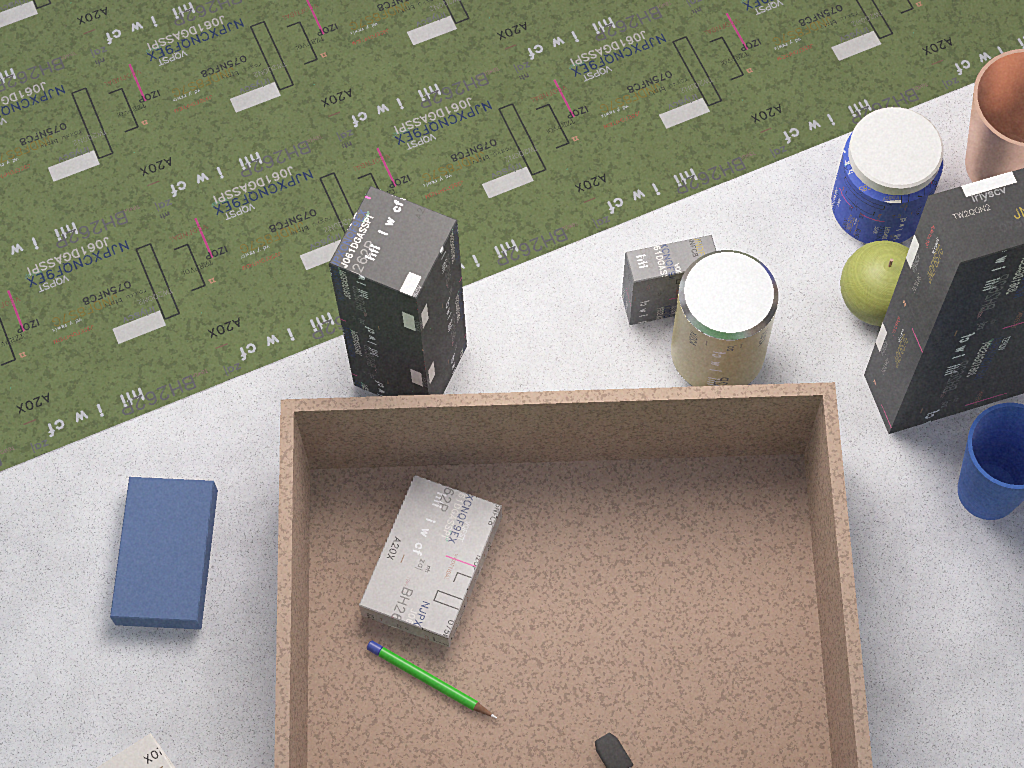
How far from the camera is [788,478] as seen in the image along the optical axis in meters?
1.59

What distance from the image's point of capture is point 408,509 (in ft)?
5.11

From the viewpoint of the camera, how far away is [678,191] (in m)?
2.47

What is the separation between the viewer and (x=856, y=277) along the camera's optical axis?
5.265 ft

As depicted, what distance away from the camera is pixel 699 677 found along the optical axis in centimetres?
153.2

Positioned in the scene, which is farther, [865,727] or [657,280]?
[657,280]

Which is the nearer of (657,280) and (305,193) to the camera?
(657,280)

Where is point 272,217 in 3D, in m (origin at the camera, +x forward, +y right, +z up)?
(2.466, -0.284, 0.198)

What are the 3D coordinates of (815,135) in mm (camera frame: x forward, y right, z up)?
(2501, 365, 299)

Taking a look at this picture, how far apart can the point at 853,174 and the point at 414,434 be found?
0.40m

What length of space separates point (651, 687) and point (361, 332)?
0.34 metres

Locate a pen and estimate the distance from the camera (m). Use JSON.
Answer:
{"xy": [427, 678], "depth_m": 1.527}

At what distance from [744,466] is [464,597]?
243mm

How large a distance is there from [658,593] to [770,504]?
0.11 meters

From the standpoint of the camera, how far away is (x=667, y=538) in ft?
5.17

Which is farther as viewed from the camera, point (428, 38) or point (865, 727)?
point (428, 38)

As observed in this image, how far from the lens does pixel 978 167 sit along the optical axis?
1664 millimetres

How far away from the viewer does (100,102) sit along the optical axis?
99.66 inches
